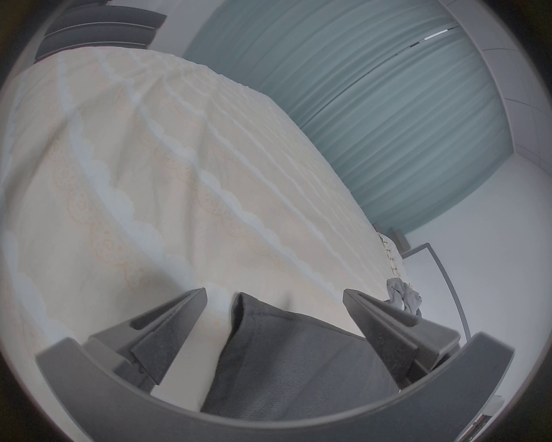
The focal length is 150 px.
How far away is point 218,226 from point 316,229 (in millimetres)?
172

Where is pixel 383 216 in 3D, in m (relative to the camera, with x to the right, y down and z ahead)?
(1.227, -0.056, 1.468)

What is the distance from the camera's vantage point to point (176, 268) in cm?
7.7

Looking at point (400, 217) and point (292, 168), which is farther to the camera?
point (400, 217)

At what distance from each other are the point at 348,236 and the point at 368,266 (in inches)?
5.68

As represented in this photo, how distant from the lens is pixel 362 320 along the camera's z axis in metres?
0.065

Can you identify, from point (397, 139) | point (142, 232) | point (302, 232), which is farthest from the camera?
point (397, 139)

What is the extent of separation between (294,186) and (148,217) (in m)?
0.230

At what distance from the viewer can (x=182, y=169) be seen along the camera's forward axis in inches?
4.37

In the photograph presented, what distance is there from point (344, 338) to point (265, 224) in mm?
169

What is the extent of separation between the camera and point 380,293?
389mm

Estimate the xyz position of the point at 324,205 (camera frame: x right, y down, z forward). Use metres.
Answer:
(0.118, -0.038, 0.345)

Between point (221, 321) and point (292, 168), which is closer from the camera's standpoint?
point (221, 321)

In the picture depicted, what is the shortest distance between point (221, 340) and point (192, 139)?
0.181 m

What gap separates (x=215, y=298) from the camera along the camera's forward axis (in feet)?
0.281

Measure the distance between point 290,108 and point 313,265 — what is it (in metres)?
1.406

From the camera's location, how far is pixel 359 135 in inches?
42.88

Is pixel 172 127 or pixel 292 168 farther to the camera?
pixel 292 168

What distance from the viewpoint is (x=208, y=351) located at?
6.4cm

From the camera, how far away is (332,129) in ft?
3.712

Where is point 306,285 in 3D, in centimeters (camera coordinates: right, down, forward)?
(3.5, 7.1, 15.6)

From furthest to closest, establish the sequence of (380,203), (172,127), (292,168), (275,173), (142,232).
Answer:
1. (380,203)
2. (292,168)
3. (275,173)
4. (172,127)
5. (142,232)

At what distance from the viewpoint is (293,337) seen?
0.102 m
